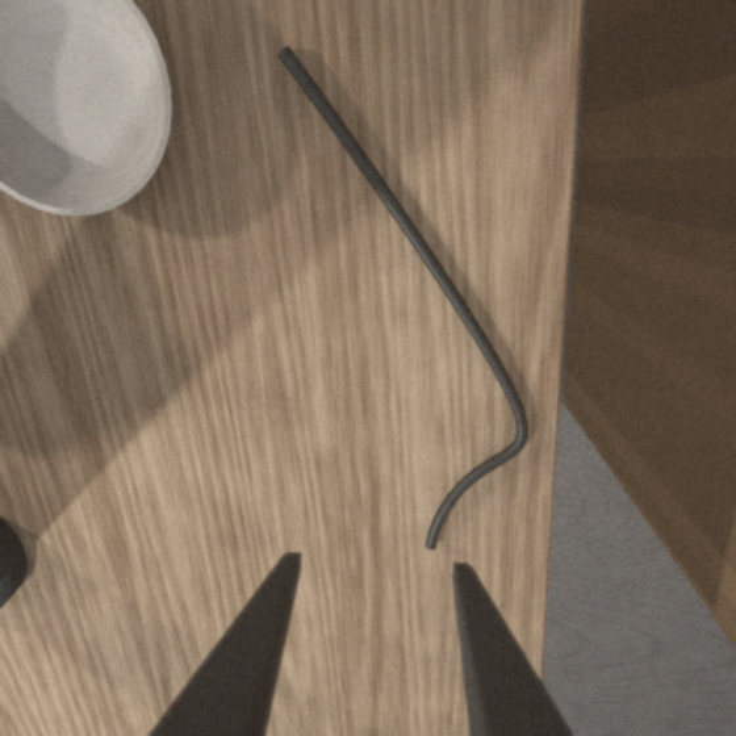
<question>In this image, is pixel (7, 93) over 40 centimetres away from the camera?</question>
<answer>no</answer>
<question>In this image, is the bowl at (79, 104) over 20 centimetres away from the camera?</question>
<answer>yes</answer>
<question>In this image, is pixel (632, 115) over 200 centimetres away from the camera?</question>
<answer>no</answer>
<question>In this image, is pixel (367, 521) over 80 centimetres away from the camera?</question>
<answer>no</answer>
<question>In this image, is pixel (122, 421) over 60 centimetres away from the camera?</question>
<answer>no</answer>
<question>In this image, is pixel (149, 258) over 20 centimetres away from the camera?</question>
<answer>yes</answer>
